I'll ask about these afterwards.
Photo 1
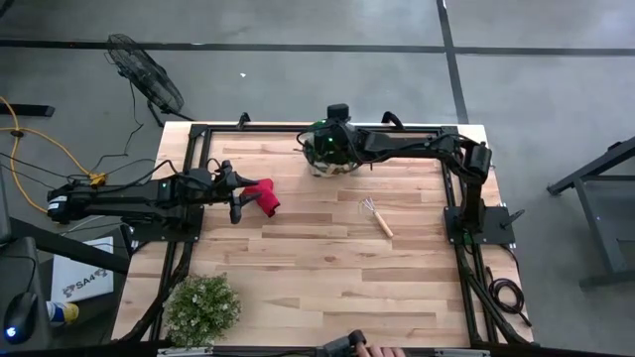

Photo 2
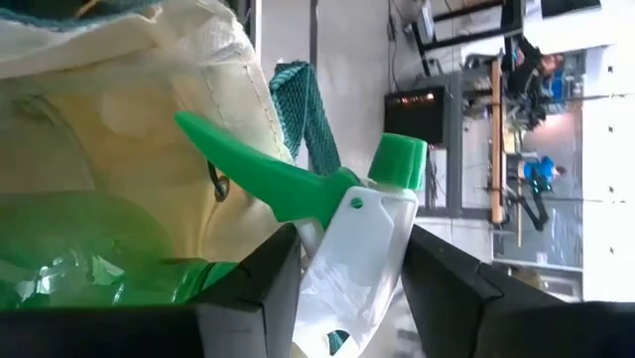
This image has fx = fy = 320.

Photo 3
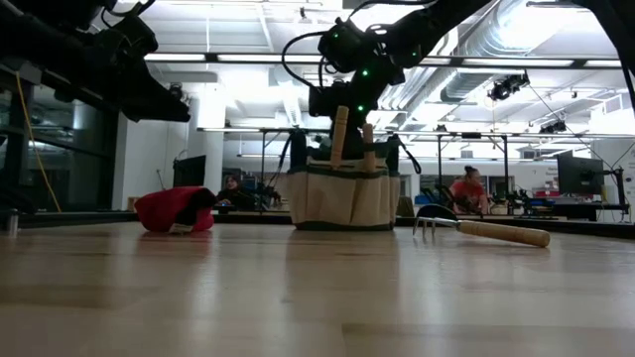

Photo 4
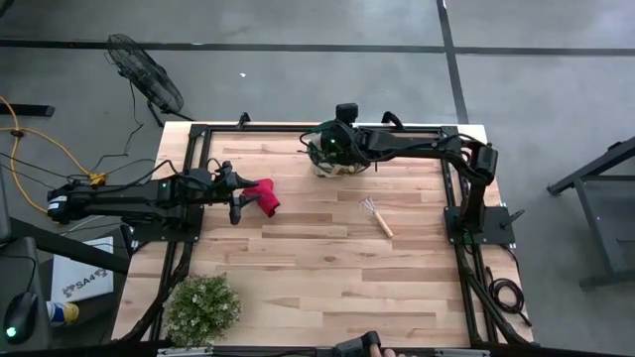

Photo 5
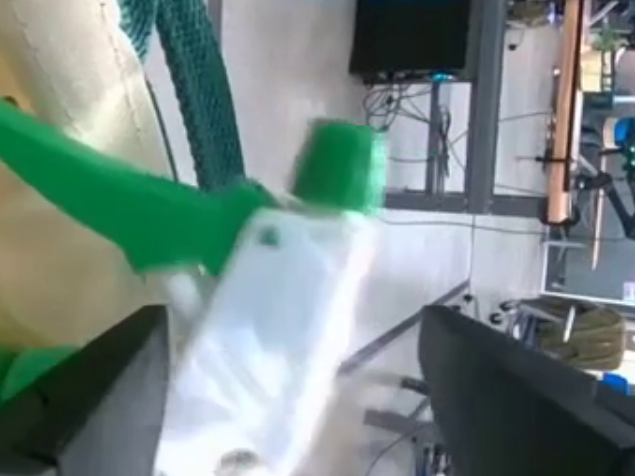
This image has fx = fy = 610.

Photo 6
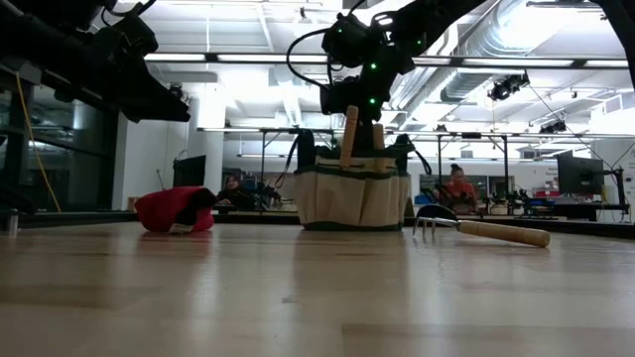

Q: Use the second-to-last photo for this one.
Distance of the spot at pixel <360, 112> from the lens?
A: 2.78 metres
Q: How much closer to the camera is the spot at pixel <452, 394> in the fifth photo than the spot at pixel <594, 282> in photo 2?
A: 3.07 metres
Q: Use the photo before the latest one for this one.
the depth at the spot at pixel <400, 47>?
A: 2.55 metres
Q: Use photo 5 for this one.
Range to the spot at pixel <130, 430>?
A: 0.08 metres
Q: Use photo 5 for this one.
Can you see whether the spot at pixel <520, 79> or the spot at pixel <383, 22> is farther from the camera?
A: The spot at pixel <520, 79>
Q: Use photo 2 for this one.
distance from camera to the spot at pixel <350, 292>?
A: 0.09 metres
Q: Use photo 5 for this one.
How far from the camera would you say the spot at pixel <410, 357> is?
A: 3.71 metres
